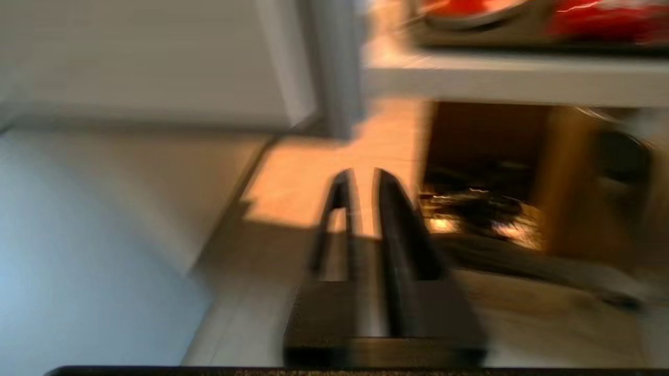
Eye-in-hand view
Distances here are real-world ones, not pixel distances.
* **distance from the spot at pixel [493, 31] to the spot at pixel [218, 96]:** 29.7 centimeters
* **distance from the spot at pixel [332, 104] to the spot at pixel [522, 16]:** 23.5 centimeters
* **distance from the spot at pixel [349, 37] to the spot at pixel [599, 97]:** 24.9 centimeters
* **depth at the spot at pixel [599, 97]:** 32.4 centimeters
* **range to the spot at pixel [522, 16]:** 37.1 centimeters
* **the spot at pixel [222, 63] observed depth:** 31.0 centimeters
* **lens-to-spot at pixel [349, 37] distance:** 31.6 centimeters
